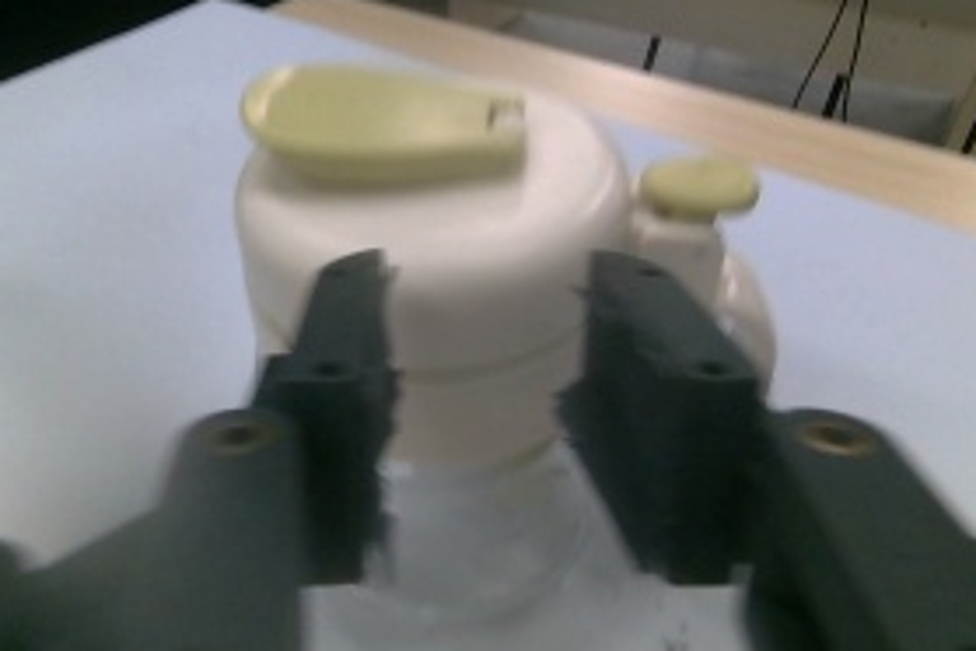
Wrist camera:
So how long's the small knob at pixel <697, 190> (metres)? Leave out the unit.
0.021
